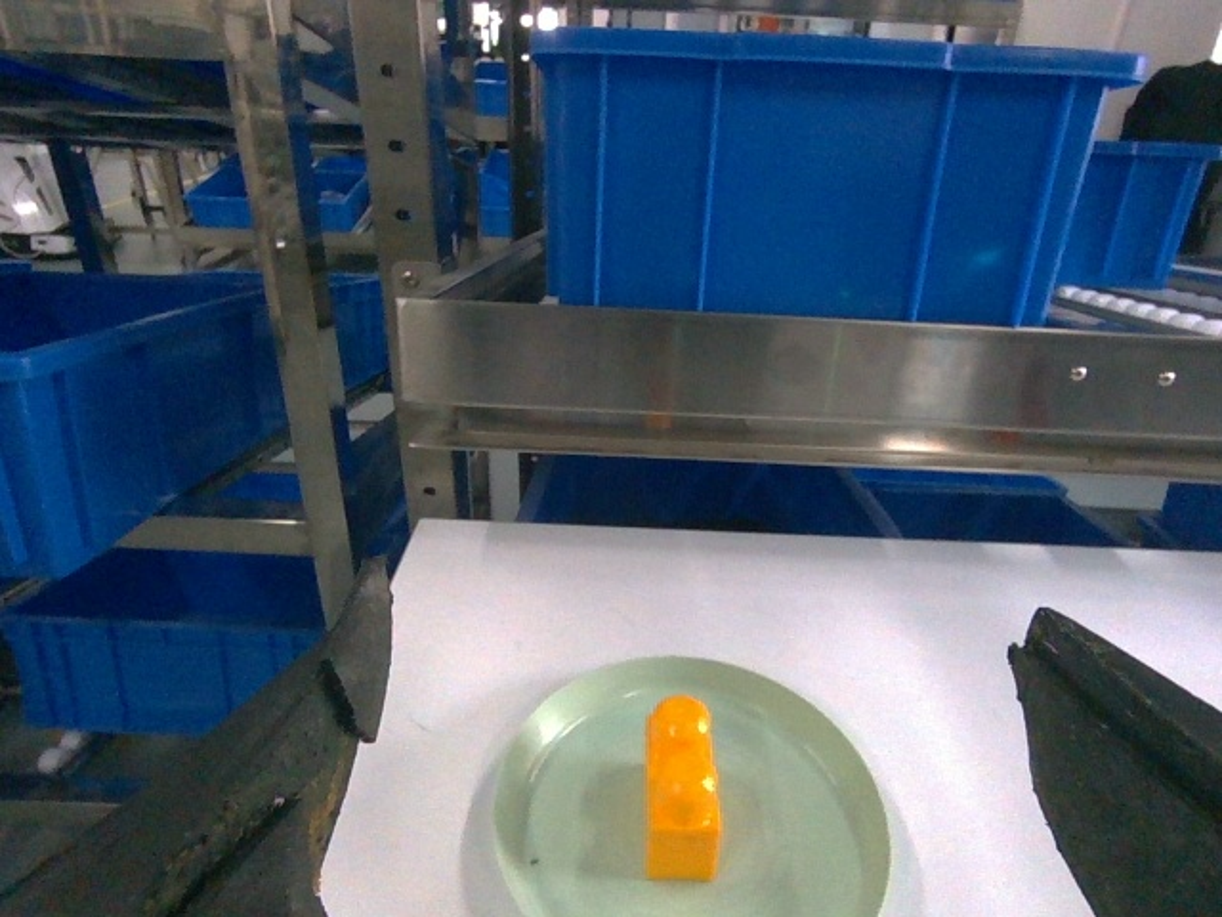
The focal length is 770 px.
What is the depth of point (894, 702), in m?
0.441
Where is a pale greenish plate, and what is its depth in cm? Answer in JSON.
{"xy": [556, 805], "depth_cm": 36.8}
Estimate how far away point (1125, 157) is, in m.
0.905
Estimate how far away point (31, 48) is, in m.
0.516
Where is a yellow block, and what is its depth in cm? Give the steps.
Location: (682, 789)
Endpoints: (683, 696), (683, 879)
Size in pixels = 879 - 696 = 183 px
Real size ≈ 7.8 cm
Distance = focal length * real size / size in pixels = 770 * 7.8 / 183 = 32.8 cm
